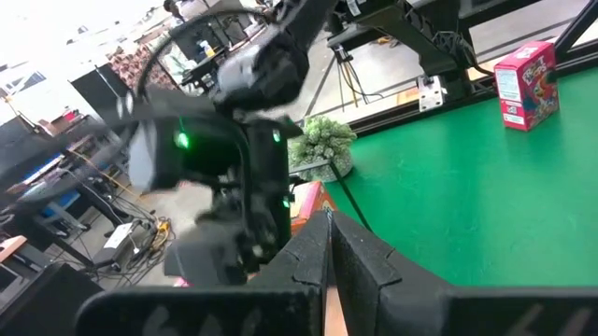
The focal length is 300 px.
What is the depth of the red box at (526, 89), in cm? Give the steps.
Physical size ≈ 13.3 cm
Edges: (523, 45), (530, 129)
Size in the image = √((530 − 523)² + (129 − 45)²) = 84 px
Depth = focal length × physical size ÷ size in the image = 300 × 13.3 ÷ 84 = 47.5 cm
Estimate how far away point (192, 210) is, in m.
3.017
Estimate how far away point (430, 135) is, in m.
0.621
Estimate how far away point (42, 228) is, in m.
2.895
